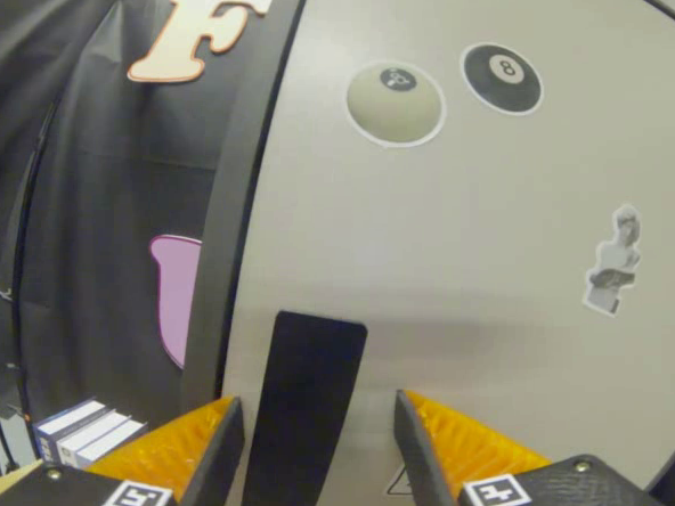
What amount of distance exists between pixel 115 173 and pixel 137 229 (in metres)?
0.133

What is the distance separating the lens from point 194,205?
0.589 meters

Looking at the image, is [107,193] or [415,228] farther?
[107,193]

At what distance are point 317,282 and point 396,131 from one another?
77mm

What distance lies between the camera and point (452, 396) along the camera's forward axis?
0.453ft

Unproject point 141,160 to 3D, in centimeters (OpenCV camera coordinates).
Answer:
(-34.9, -19.2, 58.7)

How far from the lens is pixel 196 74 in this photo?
0.584m

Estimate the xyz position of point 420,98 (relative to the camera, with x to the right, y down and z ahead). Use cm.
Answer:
(3.6, -7.6, 14.6)

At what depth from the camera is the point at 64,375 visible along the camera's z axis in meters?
0.579

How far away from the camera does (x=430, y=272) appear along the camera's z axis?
144 millimetres

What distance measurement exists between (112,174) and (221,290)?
60.9 centimetres

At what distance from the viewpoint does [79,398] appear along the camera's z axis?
0.581 meters

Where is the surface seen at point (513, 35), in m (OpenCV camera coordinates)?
(0.095, -0.131, 0.149)

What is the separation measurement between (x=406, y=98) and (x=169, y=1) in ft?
2.766

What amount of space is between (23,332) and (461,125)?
0.875 metres

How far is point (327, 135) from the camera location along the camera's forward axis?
14.5 centimetres

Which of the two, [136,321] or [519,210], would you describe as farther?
[136,321]

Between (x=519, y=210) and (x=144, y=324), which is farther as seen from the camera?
(x=144, y=324)

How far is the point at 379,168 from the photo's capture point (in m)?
0.146

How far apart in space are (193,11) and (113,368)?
850 mm

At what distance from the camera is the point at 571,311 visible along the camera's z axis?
0.474ft
